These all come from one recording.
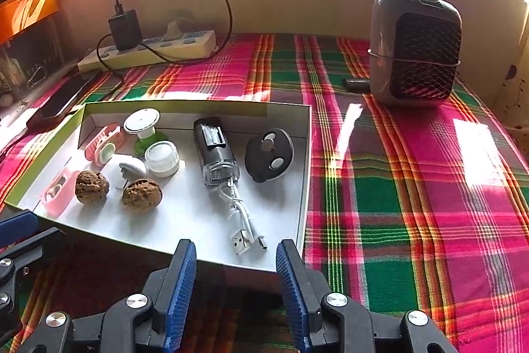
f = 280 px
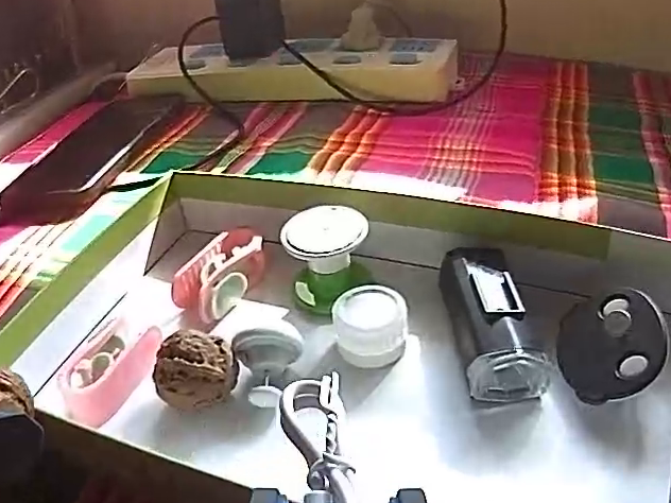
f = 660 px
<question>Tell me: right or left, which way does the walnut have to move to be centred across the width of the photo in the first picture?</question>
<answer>Right</answer>
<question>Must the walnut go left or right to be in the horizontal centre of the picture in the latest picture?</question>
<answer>Right</answer>
